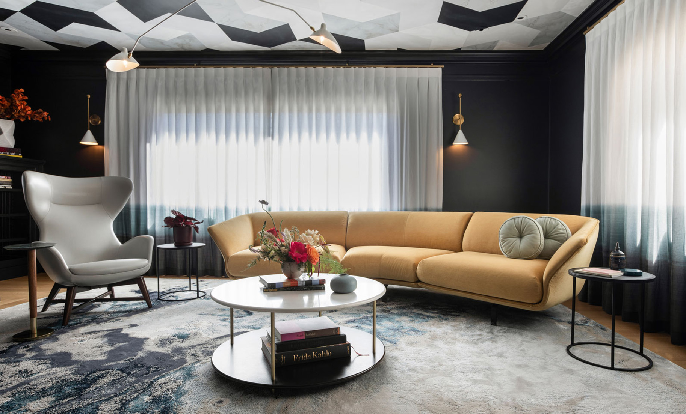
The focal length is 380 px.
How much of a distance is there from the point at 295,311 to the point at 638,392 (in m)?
1.50

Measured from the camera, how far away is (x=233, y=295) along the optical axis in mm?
1871

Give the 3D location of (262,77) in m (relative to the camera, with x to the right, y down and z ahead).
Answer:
(-0.94, -1.51, 4.49)

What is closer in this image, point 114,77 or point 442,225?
point 442,225

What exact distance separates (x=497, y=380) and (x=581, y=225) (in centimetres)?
160

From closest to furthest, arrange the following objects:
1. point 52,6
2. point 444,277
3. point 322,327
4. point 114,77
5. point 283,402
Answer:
point 283,402
point 322,327
point 444,277
point 52,6
point 114,77

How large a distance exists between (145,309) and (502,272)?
2635 millimetres

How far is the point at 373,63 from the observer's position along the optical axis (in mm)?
4504

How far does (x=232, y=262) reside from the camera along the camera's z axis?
10.6 ft

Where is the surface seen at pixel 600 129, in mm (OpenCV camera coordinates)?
(2140, -644, 3203)

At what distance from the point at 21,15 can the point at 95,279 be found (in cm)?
277

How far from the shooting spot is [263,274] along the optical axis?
3.21 metres

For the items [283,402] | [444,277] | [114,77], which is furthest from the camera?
[114,77]

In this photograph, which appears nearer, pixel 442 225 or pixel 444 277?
pixel 444 277

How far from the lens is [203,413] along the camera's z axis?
1471 millimetres

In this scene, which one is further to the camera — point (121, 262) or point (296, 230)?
point (121, 262)

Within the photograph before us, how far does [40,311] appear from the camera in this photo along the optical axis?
288cm

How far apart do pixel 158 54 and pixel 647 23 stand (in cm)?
466

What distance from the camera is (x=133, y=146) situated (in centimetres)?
449

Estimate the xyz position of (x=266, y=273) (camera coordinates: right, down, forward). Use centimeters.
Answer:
(-64, 56, 321)

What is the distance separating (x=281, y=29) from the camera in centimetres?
386

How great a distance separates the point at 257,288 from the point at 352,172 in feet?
8.56

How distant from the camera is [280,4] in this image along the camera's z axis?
3.34 meters
